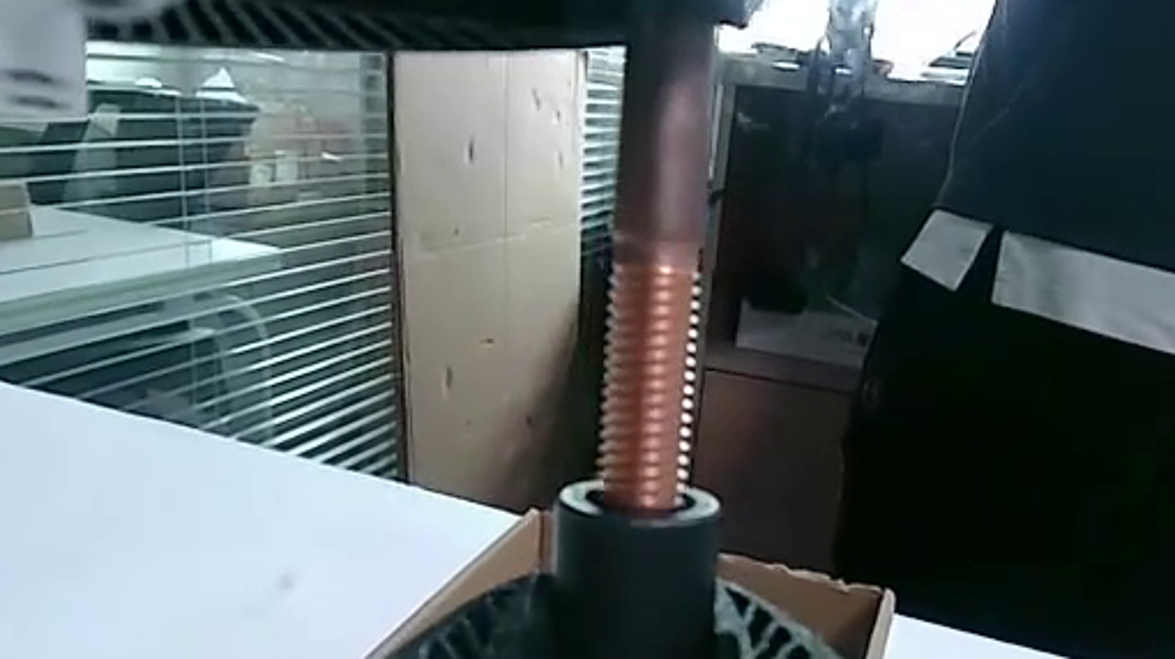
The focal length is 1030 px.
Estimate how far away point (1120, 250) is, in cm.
69.7
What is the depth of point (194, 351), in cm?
100.2
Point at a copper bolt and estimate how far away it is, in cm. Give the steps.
Pixel: (669, 61)
Opposite edges: (640, 510), (673, 22)
Size in pixels = sqrt((673 - 640)^2 + (510 - 22)^2) = 489 px
Physical size ≈ 5.7 cm
Depth = focal length * physical size / size in pixels = 1030 * 5.7 / 489 = 12.0 cm
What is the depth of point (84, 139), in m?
0.880
